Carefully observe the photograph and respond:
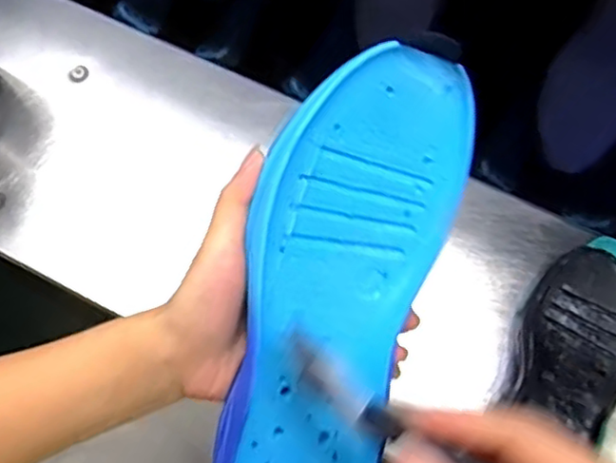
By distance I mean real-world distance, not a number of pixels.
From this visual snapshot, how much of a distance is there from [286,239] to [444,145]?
0.288ft

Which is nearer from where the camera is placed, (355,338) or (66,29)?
(355,338)

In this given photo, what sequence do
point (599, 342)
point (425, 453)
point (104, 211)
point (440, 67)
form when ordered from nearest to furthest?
point (425, 453)
point (440, 67)
point (599, 342)
point (104, 211)

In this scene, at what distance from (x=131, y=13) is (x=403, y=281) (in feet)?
1.481

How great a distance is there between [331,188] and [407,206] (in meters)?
0.040

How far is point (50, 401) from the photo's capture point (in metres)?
0.313

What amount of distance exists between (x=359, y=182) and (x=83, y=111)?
0.354 meters

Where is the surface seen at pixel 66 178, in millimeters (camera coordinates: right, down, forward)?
(-215, -47, 571)

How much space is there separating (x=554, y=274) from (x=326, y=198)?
28.2cm

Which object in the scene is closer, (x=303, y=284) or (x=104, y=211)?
(x=303, y=284)

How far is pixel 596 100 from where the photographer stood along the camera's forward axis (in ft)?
1.996

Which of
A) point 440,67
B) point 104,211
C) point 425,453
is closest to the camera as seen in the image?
point 425,453

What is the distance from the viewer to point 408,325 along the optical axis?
1.097ft

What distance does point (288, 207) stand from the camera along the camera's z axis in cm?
31.5

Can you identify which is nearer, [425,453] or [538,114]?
[425,453]

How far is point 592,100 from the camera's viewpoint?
0.608 metres

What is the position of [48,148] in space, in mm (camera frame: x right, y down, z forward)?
(-231, -73, 569)

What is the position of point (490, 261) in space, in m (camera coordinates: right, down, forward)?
(0.148, 0.025, 0.552)

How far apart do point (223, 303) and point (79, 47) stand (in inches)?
14.71

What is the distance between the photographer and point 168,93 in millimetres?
590

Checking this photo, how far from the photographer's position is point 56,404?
0.314 meters

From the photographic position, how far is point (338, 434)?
332 mm

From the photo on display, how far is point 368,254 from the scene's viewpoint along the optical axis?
0.330 meters
